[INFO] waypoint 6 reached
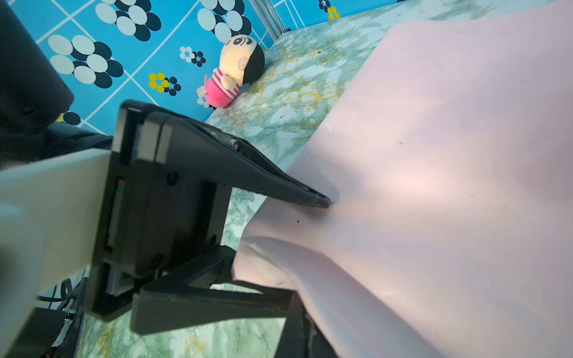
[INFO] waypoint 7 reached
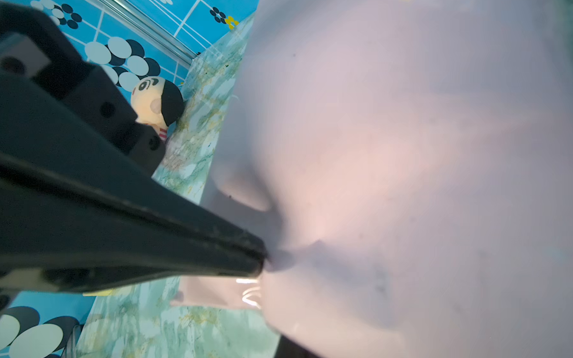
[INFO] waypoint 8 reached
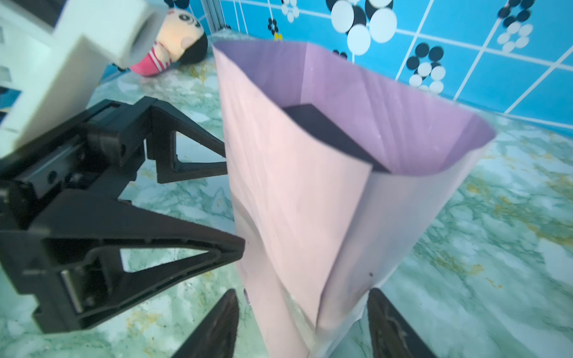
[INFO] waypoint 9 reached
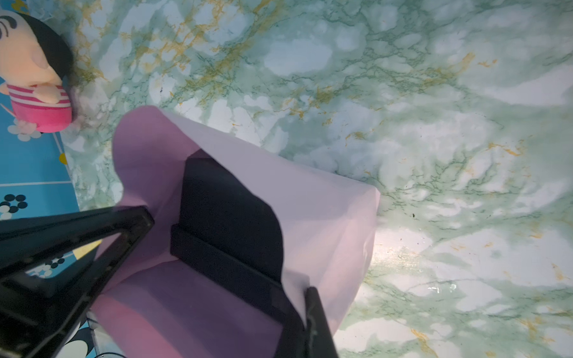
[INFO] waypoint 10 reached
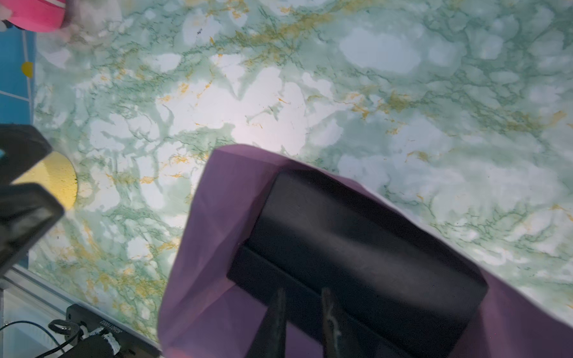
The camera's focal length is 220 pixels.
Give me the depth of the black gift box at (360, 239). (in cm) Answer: 12.3 centimeters
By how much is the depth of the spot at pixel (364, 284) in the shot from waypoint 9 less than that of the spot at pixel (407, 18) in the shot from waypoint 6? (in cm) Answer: 5.3 centimeters
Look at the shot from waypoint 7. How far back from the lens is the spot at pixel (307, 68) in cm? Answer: 8.9 centimeters
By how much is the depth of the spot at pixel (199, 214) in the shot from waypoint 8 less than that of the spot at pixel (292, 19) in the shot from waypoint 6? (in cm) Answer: 30.8 centimeters
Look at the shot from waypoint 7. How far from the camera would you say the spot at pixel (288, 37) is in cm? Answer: 10.5 centimeters
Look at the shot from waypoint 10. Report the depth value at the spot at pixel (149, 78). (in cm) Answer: 32.1 centimeters
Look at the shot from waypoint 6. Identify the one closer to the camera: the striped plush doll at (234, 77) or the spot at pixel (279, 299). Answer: the spot at pixel (279, 299)
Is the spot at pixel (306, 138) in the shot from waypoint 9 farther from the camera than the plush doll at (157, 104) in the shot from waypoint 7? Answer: no
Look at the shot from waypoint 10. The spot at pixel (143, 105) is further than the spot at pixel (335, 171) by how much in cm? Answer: 7.6 centimeters
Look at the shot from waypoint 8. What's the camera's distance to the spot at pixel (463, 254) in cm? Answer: 22.8 centimeters
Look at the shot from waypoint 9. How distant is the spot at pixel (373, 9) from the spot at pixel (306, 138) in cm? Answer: 14.2 centimeters
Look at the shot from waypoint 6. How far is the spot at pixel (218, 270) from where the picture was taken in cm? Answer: 12.7 centimeters
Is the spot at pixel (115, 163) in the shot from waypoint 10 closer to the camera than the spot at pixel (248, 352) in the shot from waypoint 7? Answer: no
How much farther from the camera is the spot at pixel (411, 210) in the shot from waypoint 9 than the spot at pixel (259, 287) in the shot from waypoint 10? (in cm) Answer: 10.1 centimeters
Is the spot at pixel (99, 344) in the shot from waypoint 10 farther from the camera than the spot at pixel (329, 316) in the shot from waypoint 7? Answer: yes
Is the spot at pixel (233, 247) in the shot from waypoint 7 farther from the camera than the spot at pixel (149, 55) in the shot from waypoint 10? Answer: no
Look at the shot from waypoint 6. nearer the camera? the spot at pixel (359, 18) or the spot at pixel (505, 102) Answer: the spot at pixel (505, 102)
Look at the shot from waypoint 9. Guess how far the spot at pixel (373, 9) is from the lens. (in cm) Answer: 21.8 centimeters
